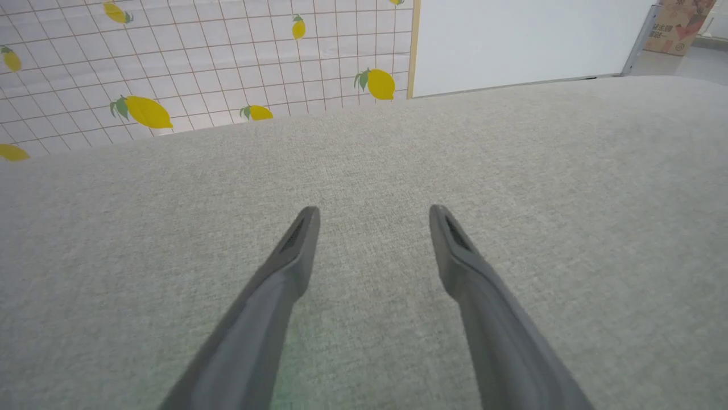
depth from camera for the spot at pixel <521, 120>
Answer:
243 mm
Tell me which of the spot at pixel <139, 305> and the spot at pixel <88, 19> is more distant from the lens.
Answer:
the spot at pixel <88, 19>
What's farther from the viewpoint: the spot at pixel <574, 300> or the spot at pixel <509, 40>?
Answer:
the spot at pixel <509, 40>
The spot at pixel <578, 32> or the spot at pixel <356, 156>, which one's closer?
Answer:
the spot at pixel <356, 156>
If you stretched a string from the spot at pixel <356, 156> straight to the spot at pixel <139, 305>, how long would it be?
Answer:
146 mm
